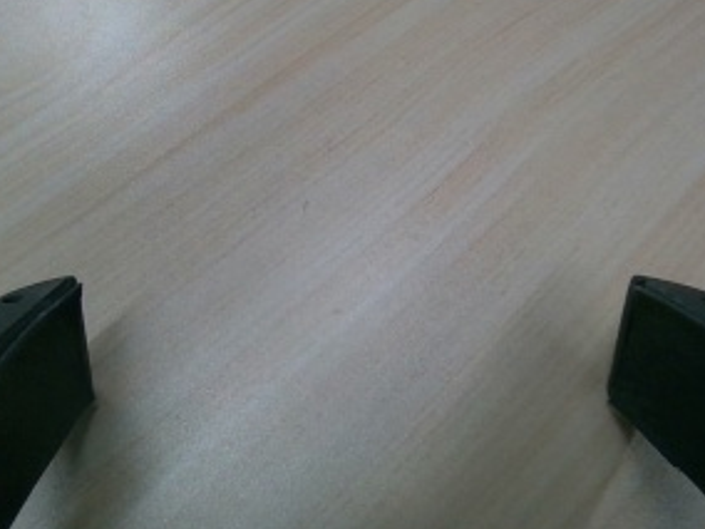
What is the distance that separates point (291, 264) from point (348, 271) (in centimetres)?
1.2

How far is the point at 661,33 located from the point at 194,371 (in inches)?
5.71

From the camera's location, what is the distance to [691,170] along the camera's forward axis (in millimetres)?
129

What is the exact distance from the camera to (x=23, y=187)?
0.112 meters

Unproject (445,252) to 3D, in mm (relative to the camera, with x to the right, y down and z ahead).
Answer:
(19, -3, 115)

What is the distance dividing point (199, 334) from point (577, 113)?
102mm

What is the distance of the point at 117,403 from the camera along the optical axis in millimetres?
95

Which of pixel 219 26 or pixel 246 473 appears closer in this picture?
pixel 246 473

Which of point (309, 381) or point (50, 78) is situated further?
point (50, 78)

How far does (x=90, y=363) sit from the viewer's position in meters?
0.098

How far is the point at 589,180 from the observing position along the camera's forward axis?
0.126m

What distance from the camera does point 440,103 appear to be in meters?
0.133

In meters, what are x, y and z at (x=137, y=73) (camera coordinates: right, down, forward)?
(-0.054, -0.048, 0.129)

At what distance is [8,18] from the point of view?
133 millimetres

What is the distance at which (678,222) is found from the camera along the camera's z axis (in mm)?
123

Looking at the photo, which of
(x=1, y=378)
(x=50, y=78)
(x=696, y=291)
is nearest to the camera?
(x=1, y=378)

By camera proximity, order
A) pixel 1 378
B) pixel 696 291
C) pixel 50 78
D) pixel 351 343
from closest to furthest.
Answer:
pixel 1 378
pixel 696 291
pixel 351 343
pixel 50 78

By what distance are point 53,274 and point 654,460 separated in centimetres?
11.9

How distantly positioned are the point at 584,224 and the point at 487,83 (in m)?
0.043

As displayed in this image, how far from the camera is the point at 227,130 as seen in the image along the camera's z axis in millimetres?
124

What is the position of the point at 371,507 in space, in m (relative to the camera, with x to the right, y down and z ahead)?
(0.003, 0.041, 0.092)

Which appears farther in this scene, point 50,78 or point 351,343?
point 50,78

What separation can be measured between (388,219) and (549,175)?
0.039 m
